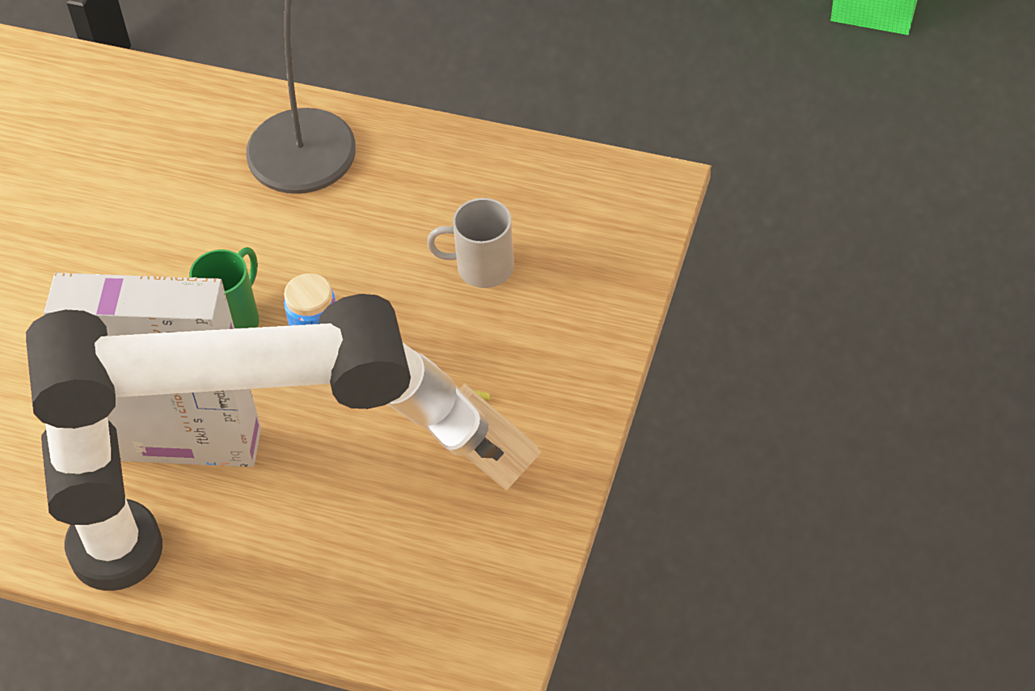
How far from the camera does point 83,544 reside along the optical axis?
7.547 feet

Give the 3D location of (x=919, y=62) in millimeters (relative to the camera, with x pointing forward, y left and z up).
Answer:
(3930, -819, 575)

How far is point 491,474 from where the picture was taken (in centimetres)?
234.1

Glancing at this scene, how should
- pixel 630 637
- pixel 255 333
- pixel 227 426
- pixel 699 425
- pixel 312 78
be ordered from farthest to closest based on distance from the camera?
pixel 312 78
pixel 699 425
pixel 630 637
pixel 227 426
pixel 255 333

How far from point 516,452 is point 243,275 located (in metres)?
0.43

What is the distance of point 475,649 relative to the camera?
2.26m

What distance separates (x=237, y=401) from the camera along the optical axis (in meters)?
2.31

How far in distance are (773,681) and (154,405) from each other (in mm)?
1272

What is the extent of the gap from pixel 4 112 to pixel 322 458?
2.574 ft

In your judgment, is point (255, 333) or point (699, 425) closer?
point (255, 333)

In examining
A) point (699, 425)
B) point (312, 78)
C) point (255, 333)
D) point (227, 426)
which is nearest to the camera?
point (255, 333)

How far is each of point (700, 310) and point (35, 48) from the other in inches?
52.40

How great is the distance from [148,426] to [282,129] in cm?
55.9

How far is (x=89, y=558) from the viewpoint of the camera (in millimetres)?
2313

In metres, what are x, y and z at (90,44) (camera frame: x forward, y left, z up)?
(2.870, 0.634, 0.448)

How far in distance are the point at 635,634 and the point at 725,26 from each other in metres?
1.42

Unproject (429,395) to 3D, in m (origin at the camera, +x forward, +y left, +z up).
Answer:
(2.183, 0.099, -0.056)

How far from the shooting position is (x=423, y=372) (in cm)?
216.8

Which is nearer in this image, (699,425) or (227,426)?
(227,426)

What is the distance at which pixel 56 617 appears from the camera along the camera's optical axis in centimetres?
326.1

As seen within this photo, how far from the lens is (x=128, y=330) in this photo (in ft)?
7.22

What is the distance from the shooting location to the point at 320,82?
13.009 feet
